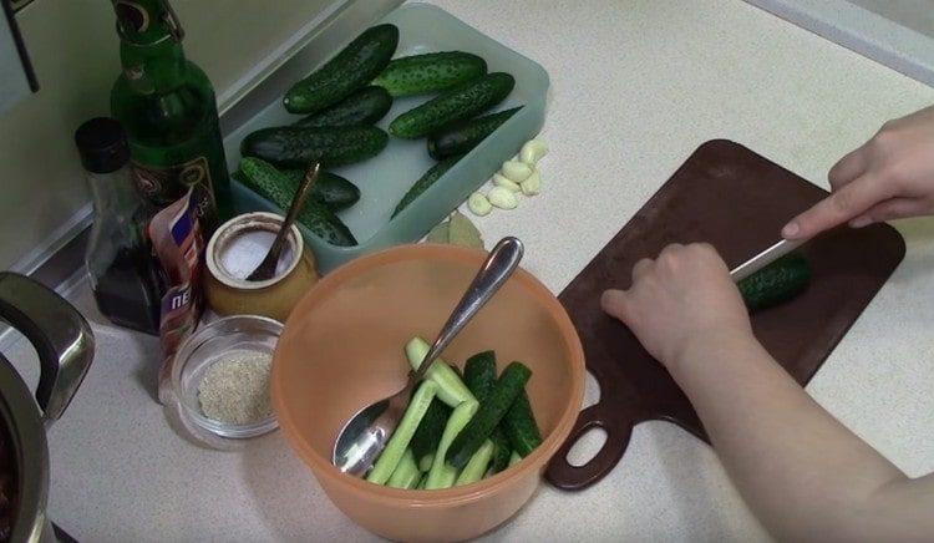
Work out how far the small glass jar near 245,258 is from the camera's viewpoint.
approx. 123.4 cm

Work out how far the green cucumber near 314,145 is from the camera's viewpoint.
approx. 131.8 cm

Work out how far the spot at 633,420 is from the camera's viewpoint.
approx. 121.3 cm

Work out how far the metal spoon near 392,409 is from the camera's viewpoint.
approx. 118.6 cm

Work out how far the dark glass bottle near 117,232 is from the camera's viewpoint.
approx. 121.0 cm

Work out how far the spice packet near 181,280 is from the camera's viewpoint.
approx. 120.1 cm

